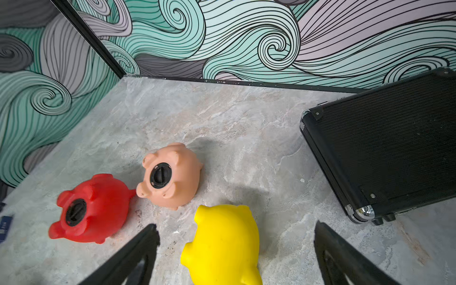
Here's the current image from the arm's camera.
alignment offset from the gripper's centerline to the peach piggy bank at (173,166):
left by 109 mm and down by 82 mm
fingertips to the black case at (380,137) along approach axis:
199 mm
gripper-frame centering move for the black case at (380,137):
right by 264 mm and down by 35 mm
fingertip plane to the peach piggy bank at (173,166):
178 mm
